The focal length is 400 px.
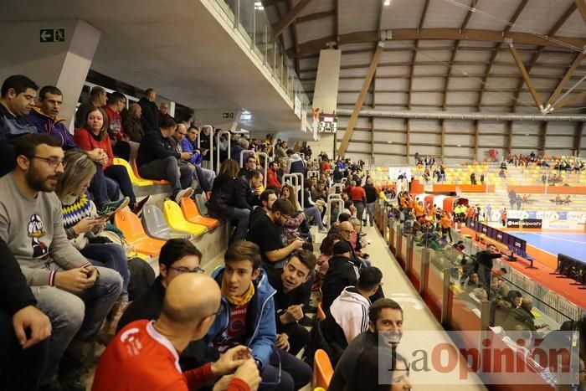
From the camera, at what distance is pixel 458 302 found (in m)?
4.69

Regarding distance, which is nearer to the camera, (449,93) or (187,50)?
(187,50)

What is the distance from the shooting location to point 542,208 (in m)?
20.2

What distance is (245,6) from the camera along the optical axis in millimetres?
6105

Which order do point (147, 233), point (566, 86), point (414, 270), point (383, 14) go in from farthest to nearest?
point (566, 86)
point (383, 14)
point (414, 270)
point (147, 233)

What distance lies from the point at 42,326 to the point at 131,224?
221cm

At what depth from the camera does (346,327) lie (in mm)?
2697

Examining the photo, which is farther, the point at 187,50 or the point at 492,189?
the point at 492,189

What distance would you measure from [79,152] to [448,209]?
58.2 ft

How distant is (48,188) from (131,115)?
3.54 metres

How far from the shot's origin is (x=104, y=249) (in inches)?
87.8

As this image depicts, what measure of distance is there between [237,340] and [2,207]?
122cm

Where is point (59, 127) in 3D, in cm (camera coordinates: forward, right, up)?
(298, -175, 51)

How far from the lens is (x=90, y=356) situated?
2318mm

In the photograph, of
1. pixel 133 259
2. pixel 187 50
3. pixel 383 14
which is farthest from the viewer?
pixel 383 14

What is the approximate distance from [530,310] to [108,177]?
3827mm

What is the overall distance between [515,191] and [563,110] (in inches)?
560

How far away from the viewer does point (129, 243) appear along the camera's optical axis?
11.0ft

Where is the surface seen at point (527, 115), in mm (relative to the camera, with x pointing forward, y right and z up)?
(29531, 17399, 5893)

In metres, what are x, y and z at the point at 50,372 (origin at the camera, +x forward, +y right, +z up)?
(1.70, -1.03, -0.75)

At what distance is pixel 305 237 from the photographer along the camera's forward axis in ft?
18.0

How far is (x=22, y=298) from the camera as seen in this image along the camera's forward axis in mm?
1429

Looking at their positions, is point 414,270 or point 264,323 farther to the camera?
point 414,270
